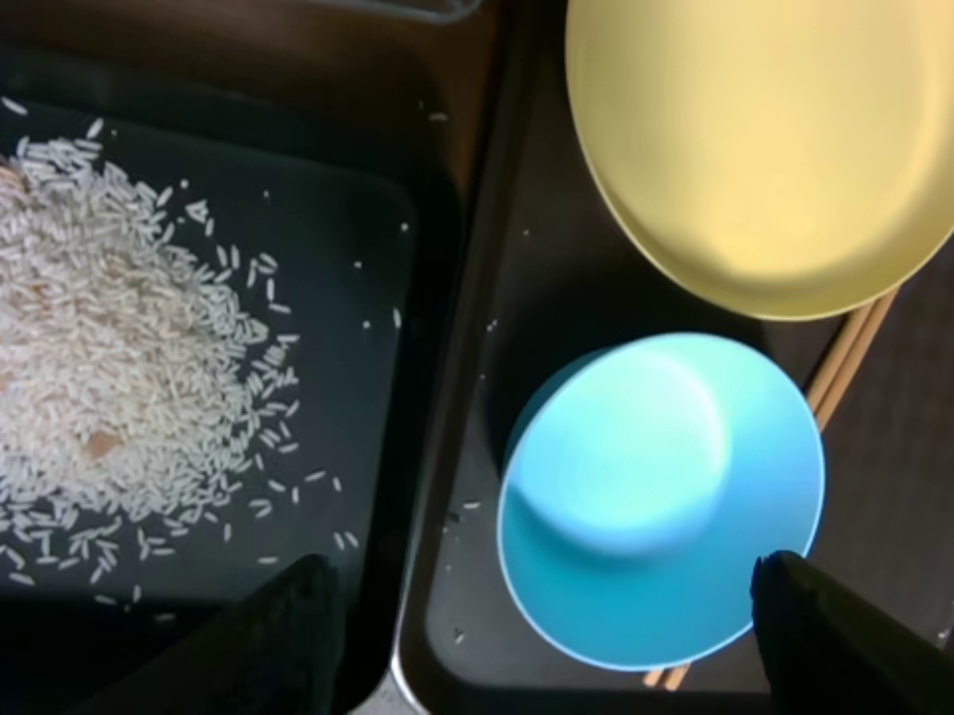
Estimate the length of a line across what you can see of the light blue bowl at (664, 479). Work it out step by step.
True size ≈ 11.4 cm
Opposite edges: (504, 477), (815, 526)
Size in pixels = √((815 − 504)² + (526 − 477)²) = 315 px
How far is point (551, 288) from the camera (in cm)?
23.9
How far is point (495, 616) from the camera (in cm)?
25.7
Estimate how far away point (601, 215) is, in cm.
23.9
